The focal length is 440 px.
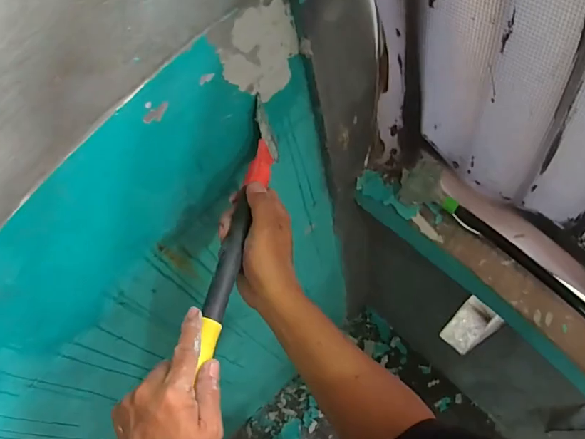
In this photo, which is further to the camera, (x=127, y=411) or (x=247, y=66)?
(x=247, y=66)

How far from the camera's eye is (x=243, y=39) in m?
0.396

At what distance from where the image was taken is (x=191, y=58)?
0.362m

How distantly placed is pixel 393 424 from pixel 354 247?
0.607 meters

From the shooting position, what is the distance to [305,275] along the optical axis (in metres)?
0.889

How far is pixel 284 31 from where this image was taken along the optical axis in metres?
0.432

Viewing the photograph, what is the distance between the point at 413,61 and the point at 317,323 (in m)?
0.331

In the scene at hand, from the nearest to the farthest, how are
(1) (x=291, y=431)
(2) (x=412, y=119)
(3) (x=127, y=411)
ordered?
(3) (x=127, y=411) < (2) (x=412, y=119) < (1) (x=291, y=431)

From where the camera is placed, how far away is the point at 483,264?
630 millimetres

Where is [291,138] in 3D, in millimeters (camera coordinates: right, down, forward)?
(0, -105, 564)

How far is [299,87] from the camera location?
1.682 feet

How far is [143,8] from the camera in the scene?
0.965 feet

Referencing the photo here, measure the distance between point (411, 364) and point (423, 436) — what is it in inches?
45.73

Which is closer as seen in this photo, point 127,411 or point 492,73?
point 127,411

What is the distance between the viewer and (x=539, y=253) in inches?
22.42

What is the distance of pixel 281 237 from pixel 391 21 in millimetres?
290

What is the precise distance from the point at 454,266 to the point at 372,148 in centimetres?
23.3

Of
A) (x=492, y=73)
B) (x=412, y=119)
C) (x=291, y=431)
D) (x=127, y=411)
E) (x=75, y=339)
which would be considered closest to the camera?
(x=127, y=411)

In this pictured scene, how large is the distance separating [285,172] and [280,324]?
25.2cm

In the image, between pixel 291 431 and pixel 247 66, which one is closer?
pixel 247 66

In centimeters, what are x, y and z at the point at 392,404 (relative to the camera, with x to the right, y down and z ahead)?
(10.1, 17.7, 39.3)

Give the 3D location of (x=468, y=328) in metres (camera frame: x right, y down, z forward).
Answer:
(0.517, 0.309, 1.171)

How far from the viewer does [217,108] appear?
1.420ft
